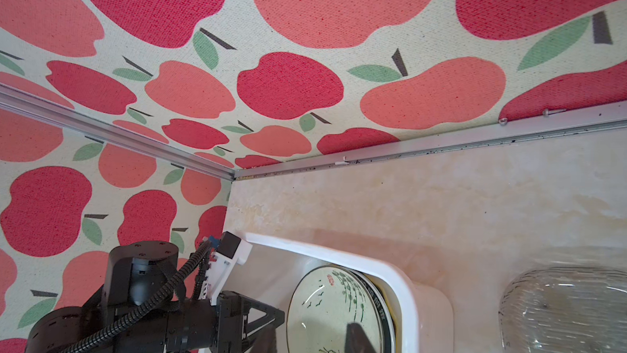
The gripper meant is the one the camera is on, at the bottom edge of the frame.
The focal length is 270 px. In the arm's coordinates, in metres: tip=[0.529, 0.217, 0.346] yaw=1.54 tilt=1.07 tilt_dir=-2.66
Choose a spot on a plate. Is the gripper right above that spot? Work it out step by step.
Plate: at (333, 300)
Going straight down, the gripper lands at: (492, 324)
Error right in the image ≈ -0.197 m
Error up in the image ≈ 0.027 m
Image right, in the arm's axes = (cos(yaw), sin(yaw)) = (cos(1.54), sin(1.54)) = (0.031, 1.000)
Image up, in the arm's axes = (-sin(yaw), cos(yaw)) = (-1.000, 0.031)
Move = error right × image right + error up × image up = -0.197 × (0.031, 1.000) + 0.027 × (-1.000, 0.031) = (-0.033, -0.196) m
Target = tip + move = (0.529, 0.217) + (-0.033, -0.196) = (0.496, 0.021) m
Distance to move = √((-0.033)² + (-0.196)²) = 0.199 m
Lined up (within 0.02 m)? 0.199 ≥ 0.02, so no
